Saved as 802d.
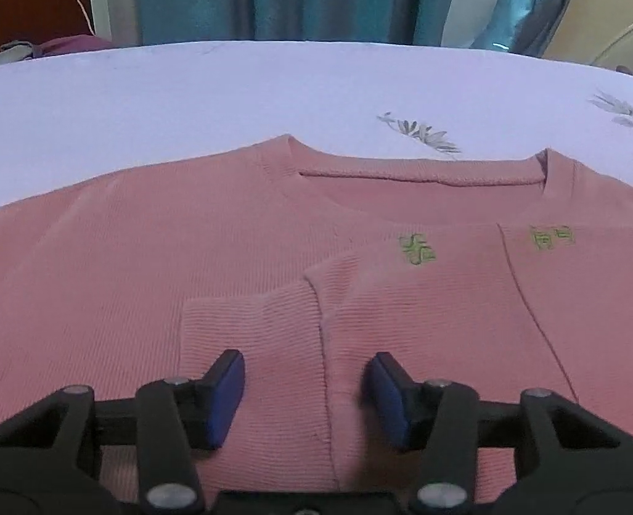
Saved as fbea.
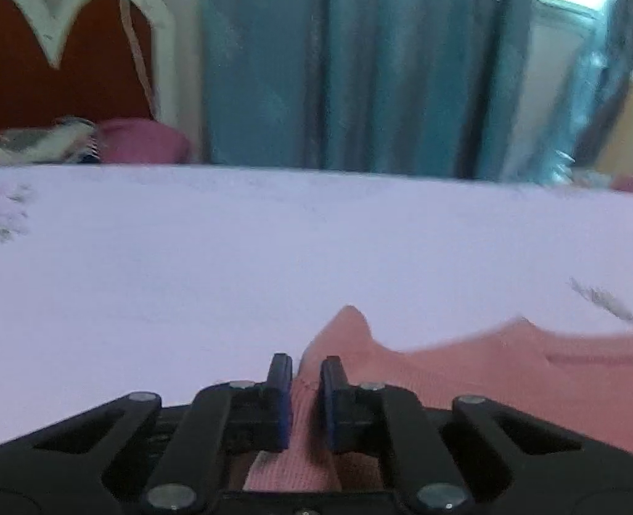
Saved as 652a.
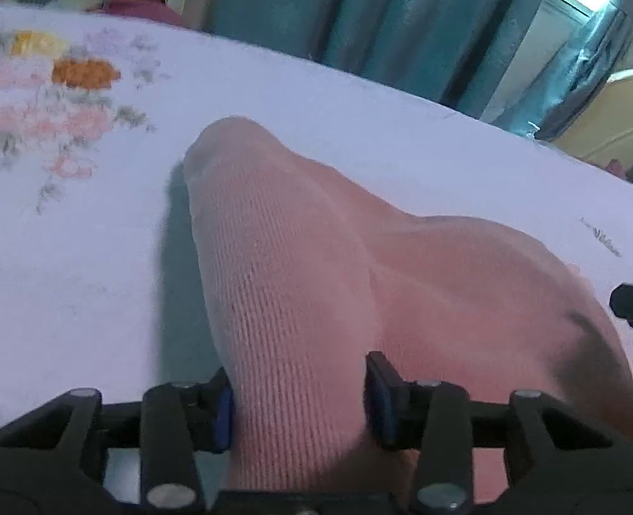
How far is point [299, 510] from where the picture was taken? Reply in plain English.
Roughly 5.8 centimeters.
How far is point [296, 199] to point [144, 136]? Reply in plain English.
Approximately 15.6 centimeters.
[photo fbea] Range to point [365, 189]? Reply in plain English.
40.8 centimeters from the camera.
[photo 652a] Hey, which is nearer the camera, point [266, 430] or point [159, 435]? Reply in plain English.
That would be point [159, 435].
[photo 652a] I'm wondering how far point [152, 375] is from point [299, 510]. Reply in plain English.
roughly 13.3 centimeters
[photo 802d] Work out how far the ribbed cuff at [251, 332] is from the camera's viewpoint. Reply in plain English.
Roughly 16.6 centimeters from the viewpoint.
